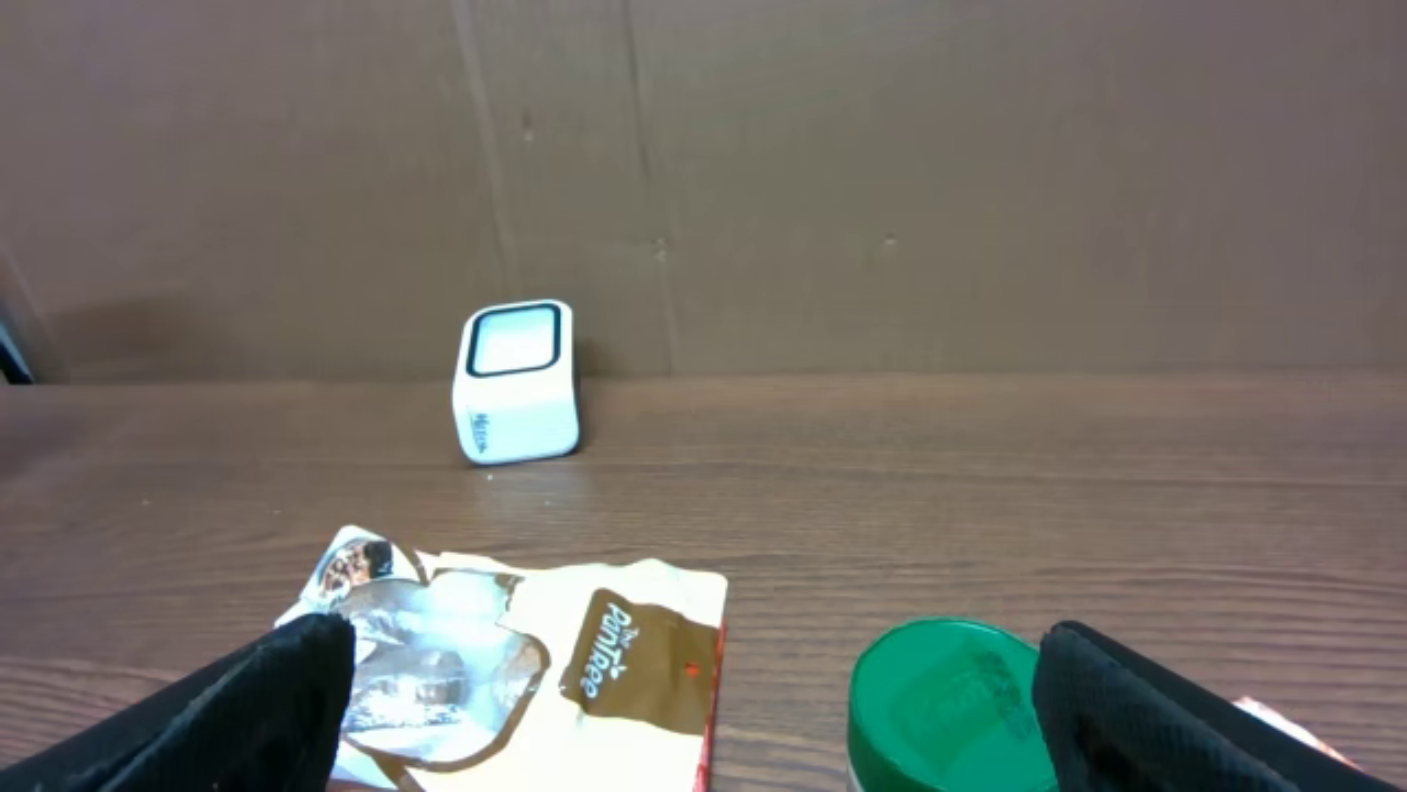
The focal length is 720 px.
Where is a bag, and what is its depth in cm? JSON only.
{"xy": [528, 647], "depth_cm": 32.7}
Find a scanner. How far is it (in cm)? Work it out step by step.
Location: (522, 383)
Endpoints: (453, 386), (578, 378)
Size in the image = √((578 − 453)² + (386 − 378)²) = 125 px
True size ≈ 9.1 cm
Distance from the camera = focal length × true size ÷ size in the image = 720 × 9.1 ÷ 125 = 52.4 cm
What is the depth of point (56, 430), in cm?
69.6
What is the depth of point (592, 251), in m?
0.626
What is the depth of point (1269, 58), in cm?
46.2
